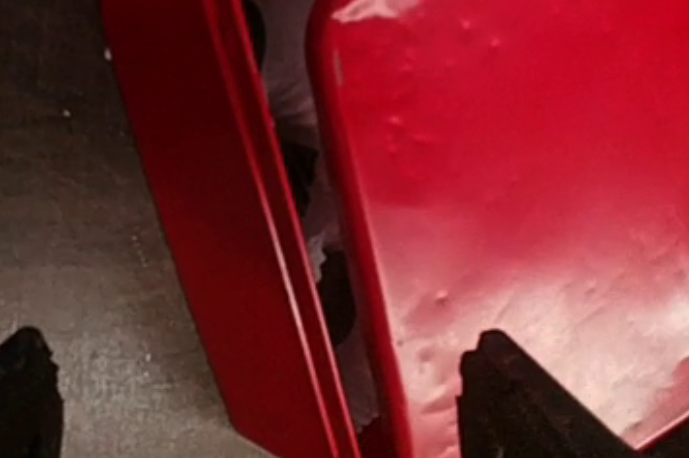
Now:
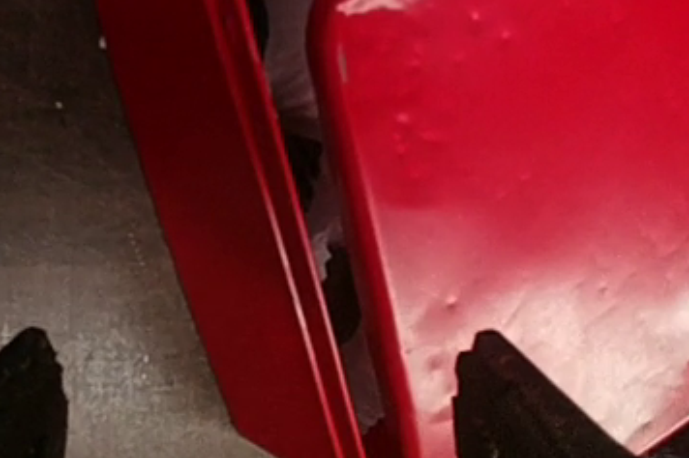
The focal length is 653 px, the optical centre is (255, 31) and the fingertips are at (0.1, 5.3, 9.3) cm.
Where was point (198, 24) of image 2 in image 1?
[198, 36]
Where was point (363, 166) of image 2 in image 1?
[358, 166]
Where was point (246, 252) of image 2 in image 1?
[244, 253]
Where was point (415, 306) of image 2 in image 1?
[405, 300]
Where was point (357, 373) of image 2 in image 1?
[353, 374]
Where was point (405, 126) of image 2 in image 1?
[398, 128]
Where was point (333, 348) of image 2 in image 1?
[328, 348]
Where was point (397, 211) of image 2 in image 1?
[390, 210]
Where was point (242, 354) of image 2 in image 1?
[240, 352]
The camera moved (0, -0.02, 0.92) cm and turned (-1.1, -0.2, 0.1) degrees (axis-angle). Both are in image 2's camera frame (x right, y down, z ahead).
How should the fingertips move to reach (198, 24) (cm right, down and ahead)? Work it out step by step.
Same point in image 1: (198, 36)
Lens distortion: small
Without the rotation = (198, 36) rotated by (1.1, 0.2, -0.1) degrees = (200, 24)
Shift in x = 200 − 198 = 2 px, too small to triangulate
Depth ≈ 13.9 cm
Right of the camera = (x − centre x) × depth ÷ focal length = (198 − 255) × 13.9 ÷ 653 = -1.2 cm
Down from the camera = (y − centre y) × depth ÷ focal length = (24 − 31) × 13.9 ÷ 653 = -0.1 cm
From the fingertips = (right, down, depth) − fingertips = (-1.2, -0.1, 13.9) − (0.1, 5.3, 9.3) = (-1.3, -5.4, 4.6) cm
Between the fingers? no
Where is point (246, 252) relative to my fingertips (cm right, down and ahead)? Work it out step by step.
Same point in image 1: (244, 253)
Lens distortion: small
Without the rotation = (244, 253) rotated by (1.1, 0.2, -0.1) degrees = (247, 239)
Shift in y = 239 − 252 = -13 px
Pixels from centre = 239 − 31 = 208 px
Depth = (focal length × move down − pixels from centre × move ahead) ÷ shift = (653 × (-0.02) − 208 × 0.92) ÷ (-13) = (-13.06 − 191.36) ÷ (-13) = -204.42 ÷ (-13) = 15.7 cm
Right of the camera ≈ -0.2 cm
Down from the camera ≈ 5.5 cm
From the fingertips = (right, down, depth) − fingertips = (-0.2, 5.5, 15.7) − (0.1, 5.3, 9.3) = (-0.3, 0.2, 6.4) cm
Between the fingers? no
